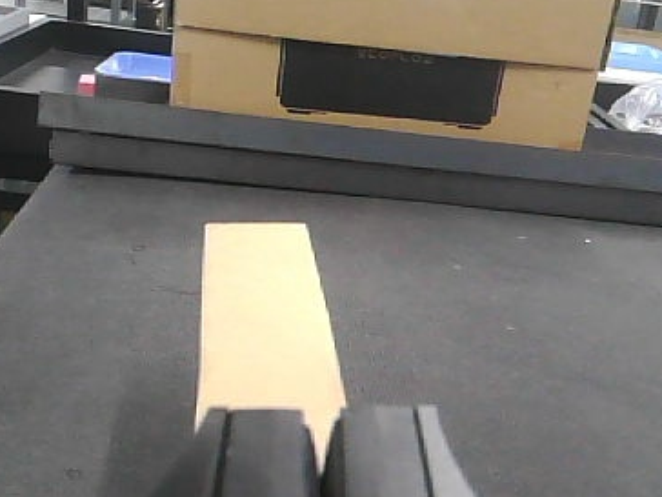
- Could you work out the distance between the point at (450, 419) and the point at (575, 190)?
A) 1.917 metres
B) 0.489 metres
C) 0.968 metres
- B)
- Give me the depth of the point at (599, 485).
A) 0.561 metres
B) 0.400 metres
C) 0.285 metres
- A)
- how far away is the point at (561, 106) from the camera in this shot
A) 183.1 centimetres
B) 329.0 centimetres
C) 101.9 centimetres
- C)
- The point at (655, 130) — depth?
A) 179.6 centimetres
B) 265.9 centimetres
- A)
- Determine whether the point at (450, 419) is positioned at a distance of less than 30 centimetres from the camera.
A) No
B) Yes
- A)
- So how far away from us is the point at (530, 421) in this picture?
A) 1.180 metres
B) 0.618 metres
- B)
